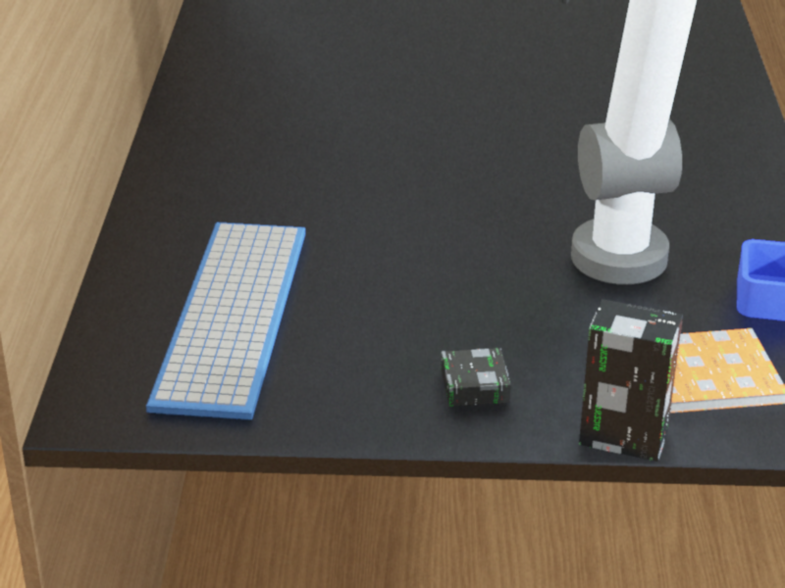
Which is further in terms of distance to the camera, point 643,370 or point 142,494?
point 142,494

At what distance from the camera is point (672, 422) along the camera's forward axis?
193.9 centimetres

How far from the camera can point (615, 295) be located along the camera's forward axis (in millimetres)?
2171

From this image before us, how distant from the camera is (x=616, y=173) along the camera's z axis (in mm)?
2104

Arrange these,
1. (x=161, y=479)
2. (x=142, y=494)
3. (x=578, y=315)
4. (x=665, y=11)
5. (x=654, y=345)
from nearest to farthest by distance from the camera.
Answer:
(x=654, y=345) < (x=665, y=11) < (x=578, y=315) < (x=142, y=494) < (x=161, y=479)

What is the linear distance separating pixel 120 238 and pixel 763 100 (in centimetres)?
110.8

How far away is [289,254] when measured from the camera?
2.226m

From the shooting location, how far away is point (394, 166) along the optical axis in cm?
246.9

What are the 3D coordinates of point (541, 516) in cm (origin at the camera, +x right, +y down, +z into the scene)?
(28.6, 43.0, 306.7)

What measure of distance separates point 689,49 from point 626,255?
2.531 ft

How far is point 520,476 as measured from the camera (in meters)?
1.889

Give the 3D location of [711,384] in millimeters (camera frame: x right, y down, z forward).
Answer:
(396, 113, 1977)

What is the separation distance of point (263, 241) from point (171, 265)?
0.438ft

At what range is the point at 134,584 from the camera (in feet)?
8.678

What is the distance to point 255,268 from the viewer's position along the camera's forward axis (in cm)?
219.2

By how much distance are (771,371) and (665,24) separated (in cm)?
45.4

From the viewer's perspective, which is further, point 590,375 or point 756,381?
point 756,381
